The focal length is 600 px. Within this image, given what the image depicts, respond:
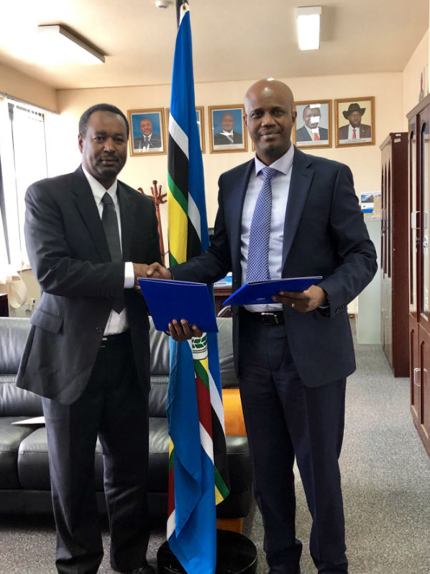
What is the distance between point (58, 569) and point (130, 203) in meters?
1.30

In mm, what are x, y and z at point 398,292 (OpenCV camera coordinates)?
(1545, 49, 5036)

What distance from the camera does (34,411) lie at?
3.00 metres

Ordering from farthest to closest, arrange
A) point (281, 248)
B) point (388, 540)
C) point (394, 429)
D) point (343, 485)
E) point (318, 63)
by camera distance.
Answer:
1. point (318, 63)
2. point (394, 429)
3. point (343, 485)
4. point (388, 540)
5. point (281, 248)

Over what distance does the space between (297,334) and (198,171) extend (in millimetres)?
773

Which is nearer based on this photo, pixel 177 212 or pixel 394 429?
pixel 177 212

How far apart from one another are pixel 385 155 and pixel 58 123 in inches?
183

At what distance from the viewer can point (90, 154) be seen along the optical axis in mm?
2018

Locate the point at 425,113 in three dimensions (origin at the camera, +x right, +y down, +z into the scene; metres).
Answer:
(1.10, -0.91, 3.16)

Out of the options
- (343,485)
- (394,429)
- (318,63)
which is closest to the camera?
(343,485)

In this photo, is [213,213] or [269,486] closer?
[269,486]

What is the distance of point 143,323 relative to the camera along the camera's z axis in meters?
2.13

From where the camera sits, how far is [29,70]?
6949mm

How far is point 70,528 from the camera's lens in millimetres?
2043

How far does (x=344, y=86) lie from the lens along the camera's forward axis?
25.3 feet

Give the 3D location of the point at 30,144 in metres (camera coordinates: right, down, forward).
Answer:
(-2.29, -1.77, 7.53)

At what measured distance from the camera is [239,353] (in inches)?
78.6

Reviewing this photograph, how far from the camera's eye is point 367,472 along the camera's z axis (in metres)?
3.15

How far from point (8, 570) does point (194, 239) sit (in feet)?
4.82

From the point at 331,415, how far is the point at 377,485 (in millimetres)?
1316

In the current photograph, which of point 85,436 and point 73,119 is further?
point 73,119

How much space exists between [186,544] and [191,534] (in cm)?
4

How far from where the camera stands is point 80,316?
1987 millimetres
